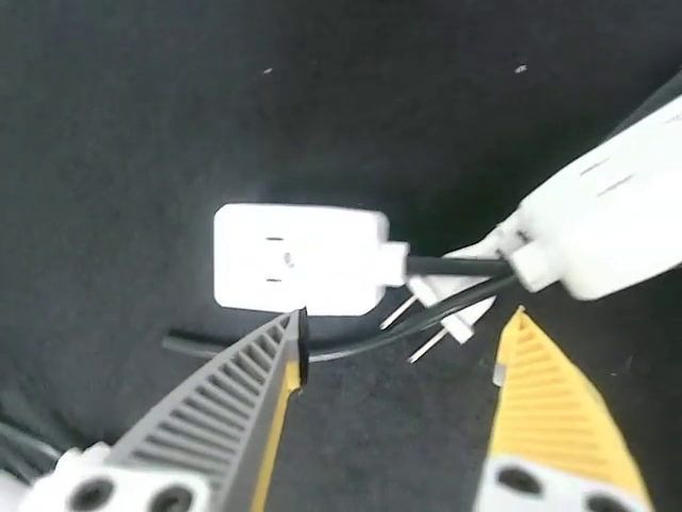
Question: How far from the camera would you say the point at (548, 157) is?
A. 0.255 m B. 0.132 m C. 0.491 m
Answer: B

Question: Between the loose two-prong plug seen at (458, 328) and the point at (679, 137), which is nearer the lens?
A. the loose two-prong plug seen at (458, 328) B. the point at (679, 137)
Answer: B

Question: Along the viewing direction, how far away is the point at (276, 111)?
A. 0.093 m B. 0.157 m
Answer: B

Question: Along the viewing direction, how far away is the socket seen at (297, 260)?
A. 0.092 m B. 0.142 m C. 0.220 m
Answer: B

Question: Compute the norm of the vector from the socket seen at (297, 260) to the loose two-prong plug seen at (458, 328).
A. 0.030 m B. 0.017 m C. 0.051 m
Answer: C

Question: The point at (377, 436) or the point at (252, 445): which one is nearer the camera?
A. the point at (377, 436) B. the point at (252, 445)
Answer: B

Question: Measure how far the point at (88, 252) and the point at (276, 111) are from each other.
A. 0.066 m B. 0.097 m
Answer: B

